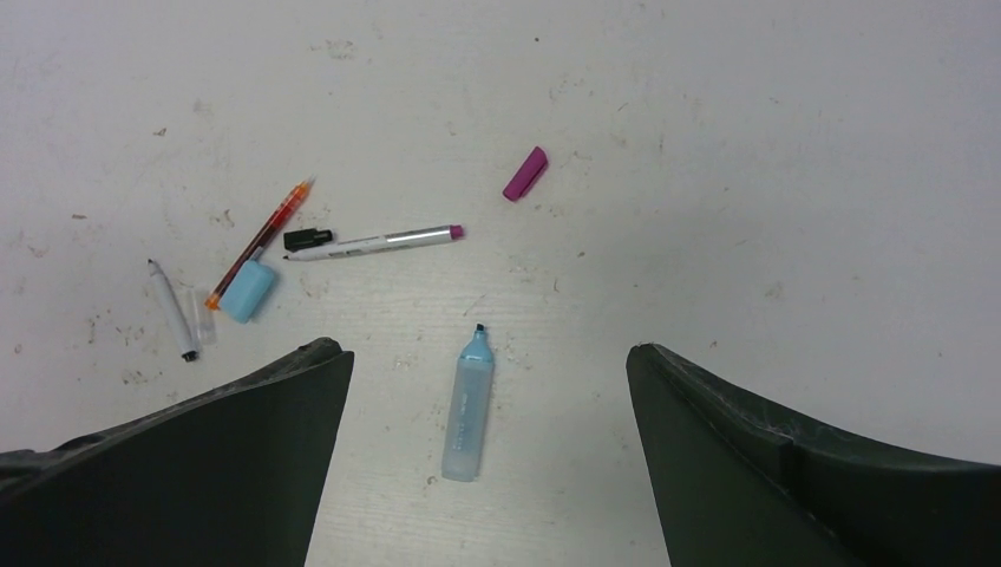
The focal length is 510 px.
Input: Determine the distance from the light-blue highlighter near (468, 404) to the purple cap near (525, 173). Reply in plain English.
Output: Around 16.5 cm.
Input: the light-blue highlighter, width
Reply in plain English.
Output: Close to 2.6 cm.
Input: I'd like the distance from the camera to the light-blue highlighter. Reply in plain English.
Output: It's roughly 34.0 cm from the lens.
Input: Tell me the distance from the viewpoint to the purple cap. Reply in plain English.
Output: I'd say 36.5 cm.
